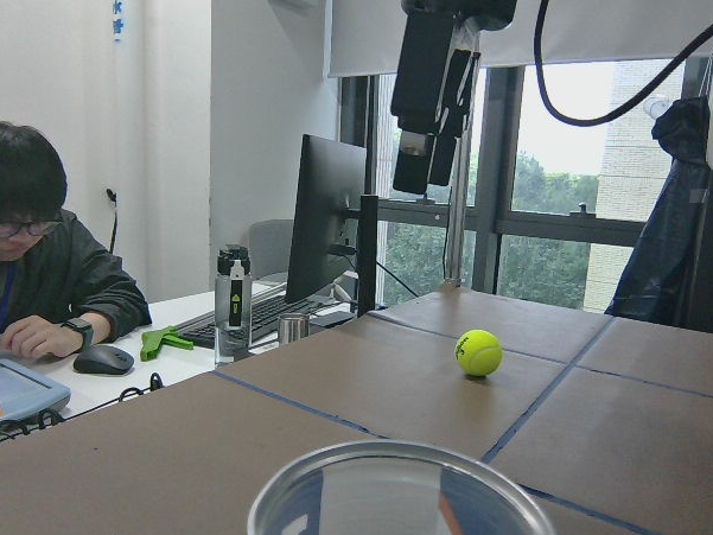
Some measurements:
direct distance the surface at (38, 314)–the surface at (224, 243) (m) ... 1.28
range to the surface at (145, 153) (m) ... 2.53
measured distance the surface at (234, 75) to the surface at (188, 207) (m) ... 0.61
measured depth of the surface at (235, 147) (m) ... 2.45
the surface at (38, 314) z distance from camera (m) ... 1.21
